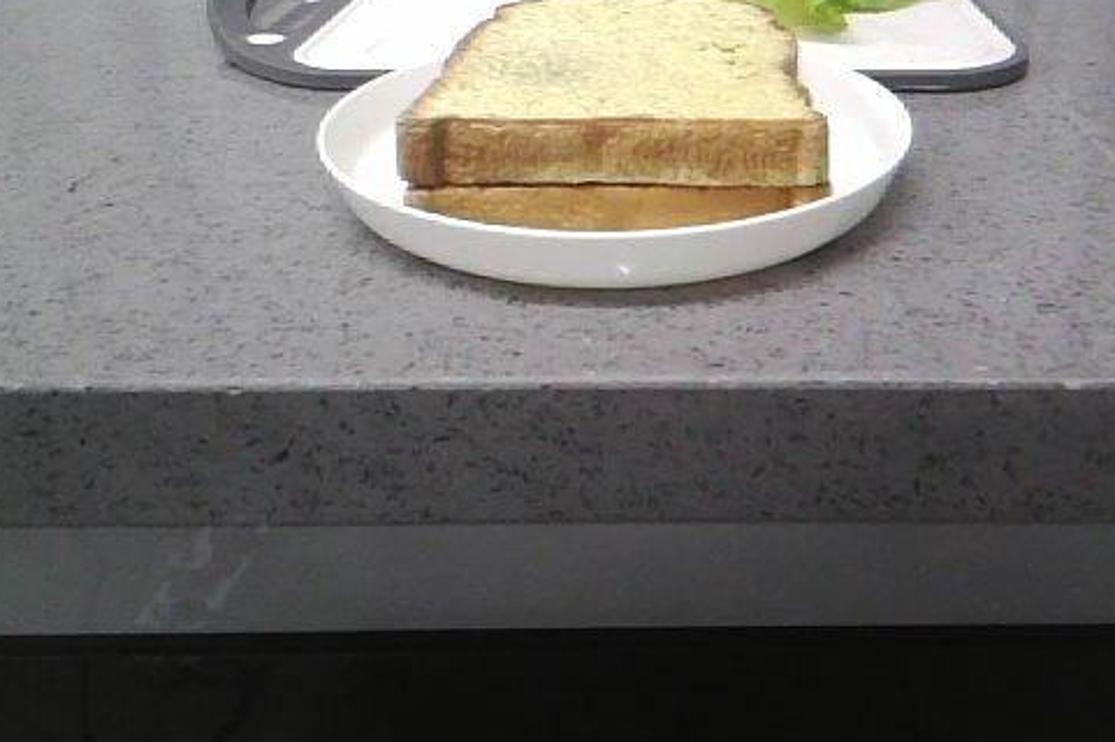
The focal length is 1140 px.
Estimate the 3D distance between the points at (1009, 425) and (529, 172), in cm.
13.7
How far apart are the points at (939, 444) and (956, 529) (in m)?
0.048
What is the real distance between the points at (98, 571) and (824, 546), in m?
0.191
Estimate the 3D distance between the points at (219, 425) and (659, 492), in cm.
10.3
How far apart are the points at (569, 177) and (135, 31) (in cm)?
72.1
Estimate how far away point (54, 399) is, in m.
0.259
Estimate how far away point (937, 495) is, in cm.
27.0
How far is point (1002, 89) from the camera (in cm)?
45.0
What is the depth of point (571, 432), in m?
0.263
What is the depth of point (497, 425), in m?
0.262
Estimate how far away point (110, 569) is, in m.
0.300
